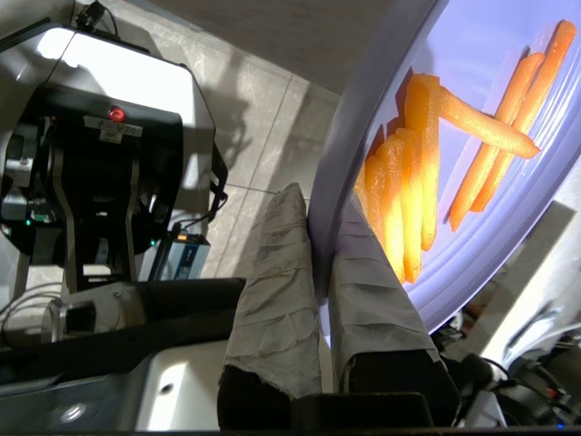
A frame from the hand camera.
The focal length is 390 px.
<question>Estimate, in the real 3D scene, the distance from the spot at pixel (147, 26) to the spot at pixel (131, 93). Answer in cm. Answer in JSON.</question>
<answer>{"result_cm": 29.9}</answer>
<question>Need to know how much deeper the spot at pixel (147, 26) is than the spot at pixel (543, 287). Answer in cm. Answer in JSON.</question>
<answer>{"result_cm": 23.9}</answer>
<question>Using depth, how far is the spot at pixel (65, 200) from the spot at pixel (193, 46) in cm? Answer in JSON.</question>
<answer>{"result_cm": 54.8}</answer>
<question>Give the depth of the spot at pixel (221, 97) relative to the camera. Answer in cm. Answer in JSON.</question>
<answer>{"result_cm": 116.6}</answer>
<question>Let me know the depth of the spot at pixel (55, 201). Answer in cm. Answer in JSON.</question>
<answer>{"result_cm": 76.2}</answer>
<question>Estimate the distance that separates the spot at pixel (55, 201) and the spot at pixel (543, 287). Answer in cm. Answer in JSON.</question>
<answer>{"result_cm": 93.4}</answer>
